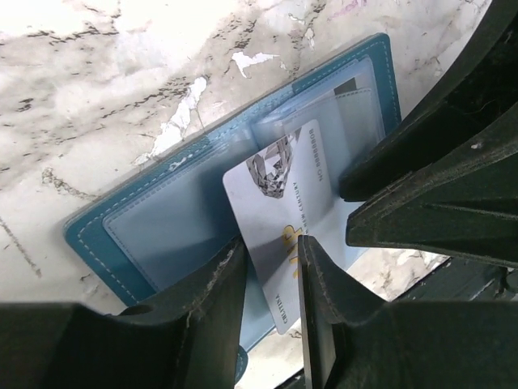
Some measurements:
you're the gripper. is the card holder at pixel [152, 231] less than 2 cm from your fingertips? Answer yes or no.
no
